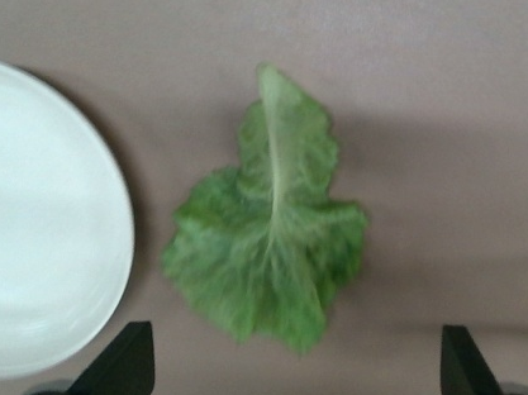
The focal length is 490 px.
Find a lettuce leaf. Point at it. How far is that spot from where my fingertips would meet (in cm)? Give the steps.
Where the fingertips would meet: at (302, 337), depth ≈ 16.4 cm
Lettuce leaf: at (262, 251), depth ≈ 29.3 cm
Ahead = object depth - fingertip depth = 29.3 - 16.4 = 12.9 cm
Right of the fingertips ≈ -3.2 cm
Down from the fingertips ≈ -0.5 cm
Straight-line distance = sqrt(ahead^2 + right^2 + down^2) = sqrt(12.9^2 + (-3.2)^2 + (-0.5)^2) = 13.3 cm
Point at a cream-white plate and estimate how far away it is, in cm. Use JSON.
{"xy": [32, 227], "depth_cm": 30.9}
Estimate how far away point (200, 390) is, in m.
0.335
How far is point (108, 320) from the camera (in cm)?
30.2
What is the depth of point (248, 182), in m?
0.293
